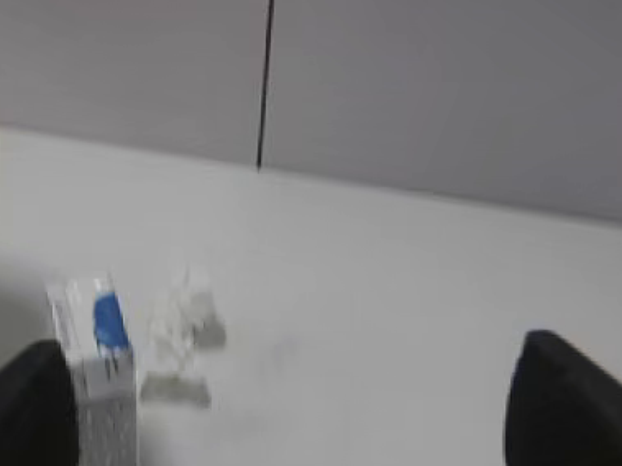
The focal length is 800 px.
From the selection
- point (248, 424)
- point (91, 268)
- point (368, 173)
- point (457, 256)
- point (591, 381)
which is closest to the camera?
point (591, 381)

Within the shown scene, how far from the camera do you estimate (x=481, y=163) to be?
71.4 cm

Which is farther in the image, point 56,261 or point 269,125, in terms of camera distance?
point 269,125

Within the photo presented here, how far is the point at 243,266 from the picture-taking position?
62.4 cm

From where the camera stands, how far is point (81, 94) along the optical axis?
0.73 metres

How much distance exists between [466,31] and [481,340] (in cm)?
24.7

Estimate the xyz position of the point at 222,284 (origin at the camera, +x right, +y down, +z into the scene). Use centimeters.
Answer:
(-6.7, 3.9, 60.3)

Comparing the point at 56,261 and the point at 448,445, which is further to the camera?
the point at 56,261

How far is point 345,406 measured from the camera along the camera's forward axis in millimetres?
518

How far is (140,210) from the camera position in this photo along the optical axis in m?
0.67

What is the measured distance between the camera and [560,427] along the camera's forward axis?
102 mm

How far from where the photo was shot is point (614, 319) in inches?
24.37

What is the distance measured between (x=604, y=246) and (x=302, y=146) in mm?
277

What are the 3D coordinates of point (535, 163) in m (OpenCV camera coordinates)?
(0.196, -0.061, 0.707)

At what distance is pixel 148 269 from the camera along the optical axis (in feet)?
2.00

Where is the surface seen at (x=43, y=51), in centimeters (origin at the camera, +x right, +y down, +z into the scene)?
(-23.5, -16.0, 71.1)

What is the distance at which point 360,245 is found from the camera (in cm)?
66.1

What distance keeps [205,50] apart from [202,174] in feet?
0.36

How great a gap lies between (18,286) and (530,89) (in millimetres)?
431

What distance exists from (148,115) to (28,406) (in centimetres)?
65.6

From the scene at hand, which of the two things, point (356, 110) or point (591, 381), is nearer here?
point (591, 381)

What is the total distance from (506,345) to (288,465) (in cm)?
19.5

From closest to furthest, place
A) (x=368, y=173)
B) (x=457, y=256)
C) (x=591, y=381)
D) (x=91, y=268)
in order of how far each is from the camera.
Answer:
(x=591, y=381) < (x=91, y=268) < (x=457, y=256) < (x=368, y=173)
